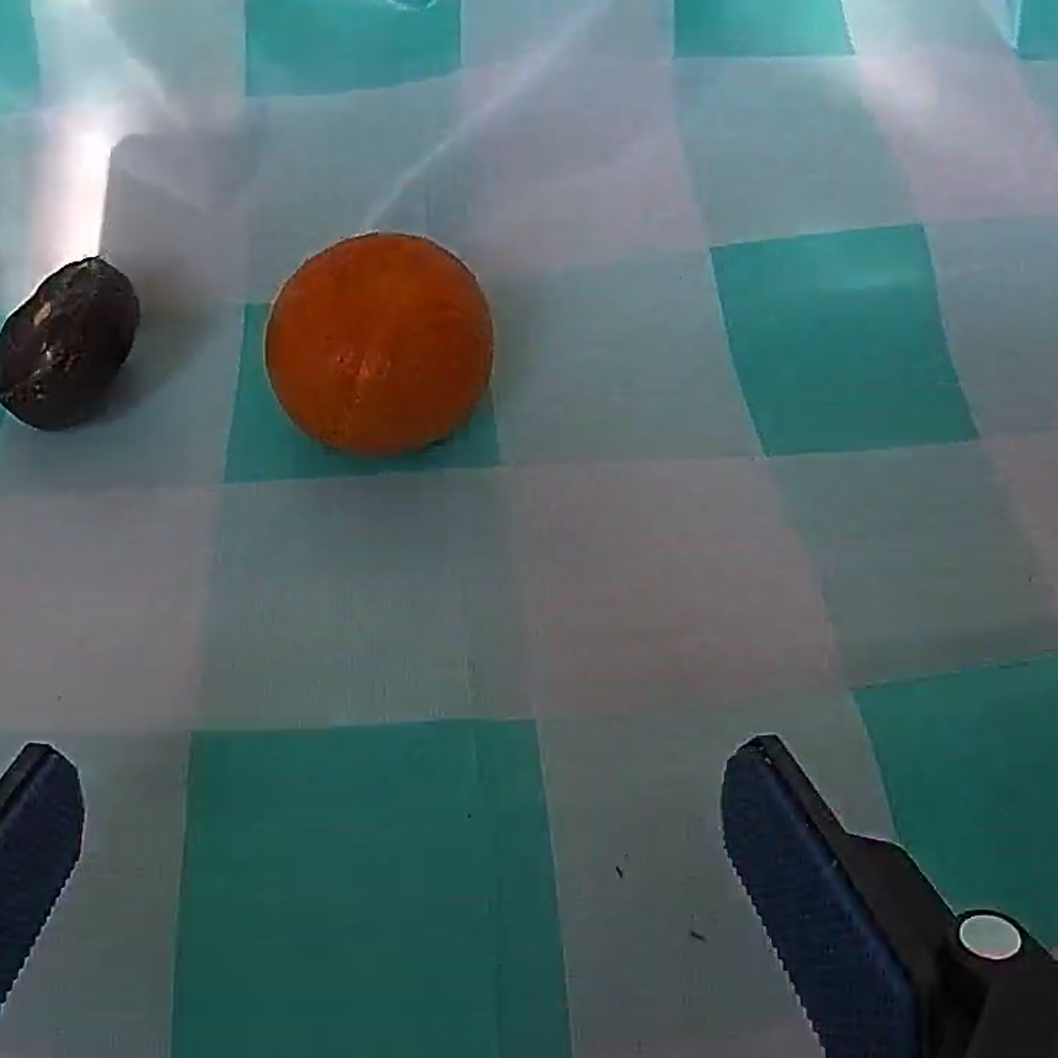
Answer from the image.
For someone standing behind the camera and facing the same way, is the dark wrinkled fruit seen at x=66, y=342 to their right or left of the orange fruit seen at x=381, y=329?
left
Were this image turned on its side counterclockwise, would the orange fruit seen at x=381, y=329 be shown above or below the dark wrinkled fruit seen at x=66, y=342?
above
